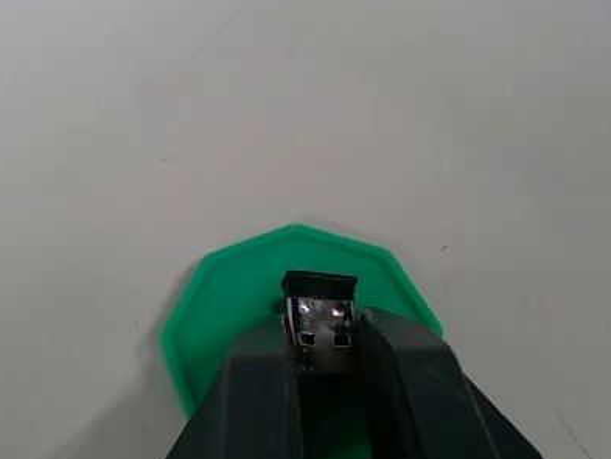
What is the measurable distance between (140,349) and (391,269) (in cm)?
5.2

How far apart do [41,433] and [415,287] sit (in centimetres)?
7.6

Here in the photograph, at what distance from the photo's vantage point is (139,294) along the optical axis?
0.13m

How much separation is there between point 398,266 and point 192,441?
6.6cm

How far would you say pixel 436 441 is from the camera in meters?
0.07

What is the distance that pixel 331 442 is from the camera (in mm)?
93

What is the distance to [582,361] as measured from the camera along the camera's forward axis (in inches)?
4.68

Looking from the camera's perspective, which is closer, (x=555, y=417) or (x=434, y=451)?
(x=434, y=451)

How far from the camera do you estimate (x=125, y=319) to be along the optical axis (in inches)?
4.86

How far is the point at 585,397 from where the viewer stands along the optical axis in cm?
11.4

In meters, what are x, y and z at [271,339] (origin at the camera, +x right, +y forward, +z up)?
(-0.005, 0.083, -0.015)

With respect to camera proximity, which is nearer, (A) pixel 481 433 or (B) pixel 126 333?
(A) pixel 481 433

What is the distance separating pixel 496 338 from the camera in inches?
4.79

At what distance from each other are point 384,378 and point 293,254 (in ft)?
0.17

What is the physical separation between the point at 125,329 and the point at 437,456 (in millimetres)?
77

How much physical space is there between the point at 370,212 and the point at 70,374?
7.5 centimetres

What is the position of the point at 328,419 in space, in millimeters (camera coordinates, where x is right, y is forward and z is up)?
(4, 94, -30)

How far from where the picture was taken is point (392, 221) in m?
0.14

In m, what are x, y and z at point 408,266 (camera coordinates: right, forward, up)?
(0.022, 0.133, -0.008)

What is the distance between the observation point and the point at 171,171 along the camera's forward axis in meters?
0.15
